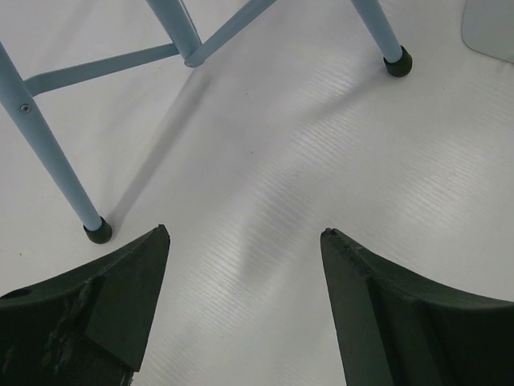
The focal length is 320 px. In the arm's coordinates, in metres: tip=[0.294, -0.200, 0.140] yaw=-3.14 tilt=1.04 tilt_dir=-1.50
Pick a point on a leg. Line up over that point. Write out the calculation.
Leg: pixel (17, 100)
Spot straight below the gripper: (269, 242)
Error right in the picture ≈ -0.108 m
Error up in the picture ≈ 0.064 m
Picture right, in the arm's axes = (cos(yaw), sin(yaw)) = (cos(-3.14), sin(-3.14)) = (-1.000, -0.002)
Picture up, in the arm's axes = (-sin(yaw), cos(yaw)) = (0.002, -1.000)
Move = error right × picture right + error up × picture up = -0.108 × (-1.000, -0.002) + 0.064 × (0.002, -1.000) = (0.108, -0.064) m
Goal = tip + move = (0.294, -0.200) + (0.108, -0.064) = (0.402, -0.264) m
Length of the move = √(0.108² + (-0.064)²) = 0.126 m
Lined up before the move (within 0.02 m)? 0.126 ≥ 0.02, so no
